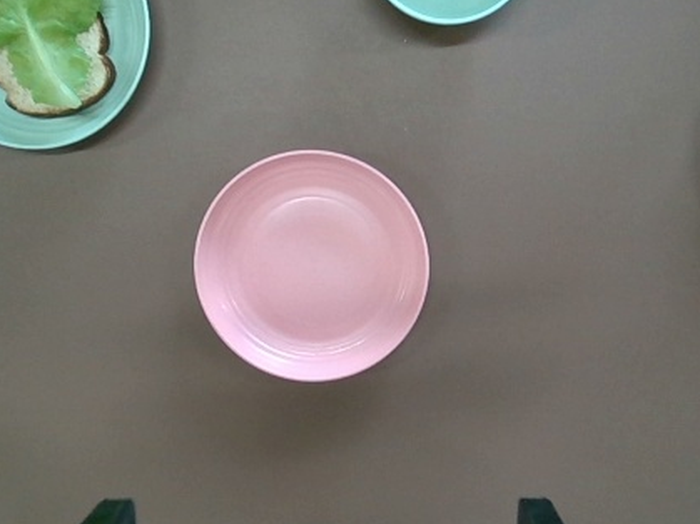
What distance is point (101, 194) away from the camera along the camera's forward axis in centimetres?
56.5

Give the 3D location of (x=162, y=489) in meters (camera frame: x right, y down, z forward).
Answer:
(-0.174, 0.212, 0.603)

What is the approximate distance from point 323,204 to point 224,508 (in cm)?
29.9

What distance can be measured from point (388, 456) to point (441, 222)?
0.220 meters

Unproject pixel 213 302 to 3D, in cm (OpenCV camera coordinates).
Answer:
(-11.6, 3.5, 55.5)

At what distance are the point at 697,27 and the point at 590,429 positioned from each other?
1.187 ft

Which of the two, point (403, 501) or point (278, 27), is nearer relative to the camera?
point (278, 27)

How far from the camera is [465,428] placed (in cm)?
58.7

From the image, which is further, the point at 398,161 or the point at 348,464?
the point at 348,464

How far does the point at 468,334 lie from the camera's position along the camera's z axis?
0.575 m

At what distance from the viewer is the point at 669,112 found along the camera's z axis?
54.2 cm

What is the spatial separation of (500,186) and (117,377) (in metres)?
0.381

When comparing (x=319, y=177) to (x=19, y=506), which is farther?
(x=19, y=506)

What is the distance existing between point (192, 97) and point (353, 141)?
14.0 centimetres

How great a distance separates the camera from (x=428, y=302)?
0.572 m

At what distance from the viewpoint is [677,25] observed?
0.532m

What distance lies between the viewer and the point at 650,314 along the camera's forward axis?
568 mm

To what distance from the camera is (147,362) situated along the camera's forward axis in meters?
0.586

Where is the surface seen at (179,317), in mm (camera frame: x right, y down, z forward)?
(-151, 50, 580)

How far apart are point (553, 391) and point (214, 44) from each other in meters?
0.424

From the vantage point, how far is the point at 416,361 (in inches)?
22.84
